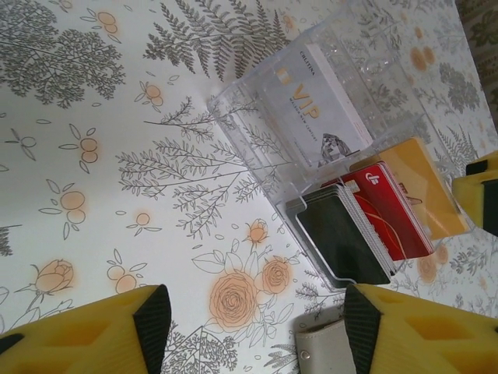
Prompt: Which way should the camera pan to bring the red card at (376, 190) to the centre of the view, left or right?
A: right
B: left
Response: A: right

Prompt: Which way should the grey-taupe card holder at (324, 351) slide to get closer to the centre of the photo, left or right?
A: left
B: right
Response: A: left

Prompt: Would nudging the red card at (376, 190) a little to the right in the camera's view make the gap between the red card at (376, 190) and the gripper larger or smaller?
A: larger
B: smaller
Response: A: larger

